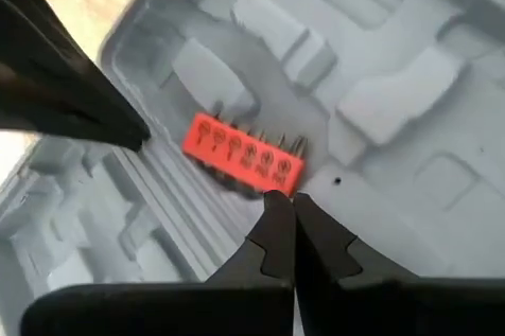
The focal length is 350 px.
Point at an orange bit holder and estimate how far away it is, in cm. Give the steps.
Position in the image: (259, 165)
Opposite edges: (188, 131), (296, 182)
Span in pixels = sqrt((296 - 188)^2 + (182 - 131)^2) = 119 px
Real span: about 5.1 cm
Distance = focal length * real span / span in pixels = 350 * 5.1 / 119 = 15.0 cm
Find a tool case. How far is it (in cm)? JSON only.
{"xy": [419, 63], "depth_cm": 12.5}
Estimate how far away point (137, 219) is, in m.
0.167
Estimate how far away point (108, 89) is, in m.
0.128
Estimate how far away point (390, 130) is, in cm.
12.5
